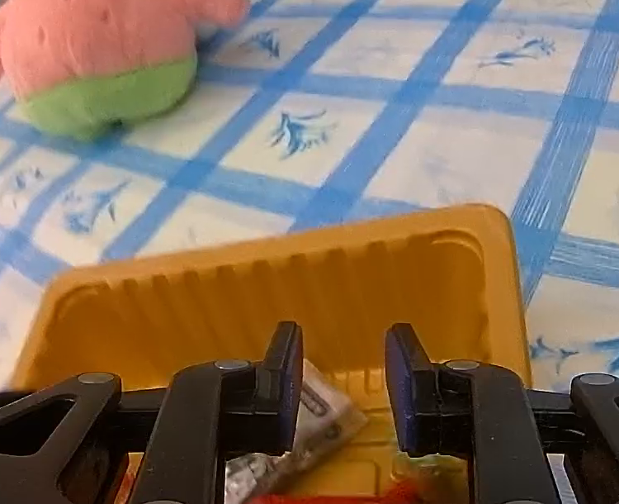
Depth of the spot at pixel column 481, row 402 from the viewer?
8.5 centimetres
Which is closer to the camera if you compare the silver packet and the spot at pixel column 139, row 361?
the silver packet
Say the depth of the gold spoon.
I can't find the gold spoon in this picture.
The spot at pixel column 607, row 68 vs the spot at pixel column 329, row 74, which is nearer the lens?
the spot at pixel column 607, row 68
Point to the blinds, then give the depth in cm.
I'd need a view that shows the blinds, and this one doesn't.
